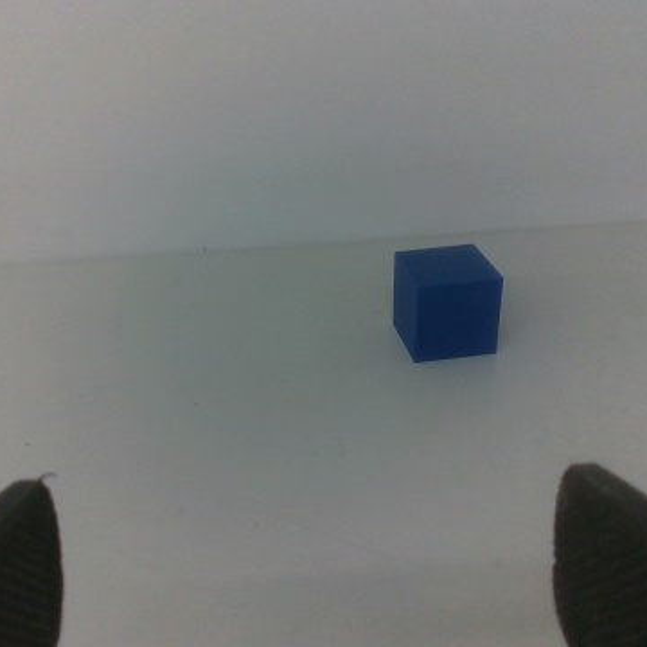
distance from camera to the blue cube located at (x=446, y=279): 45.4 centimeters.
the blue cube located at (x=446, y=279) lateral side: Right.
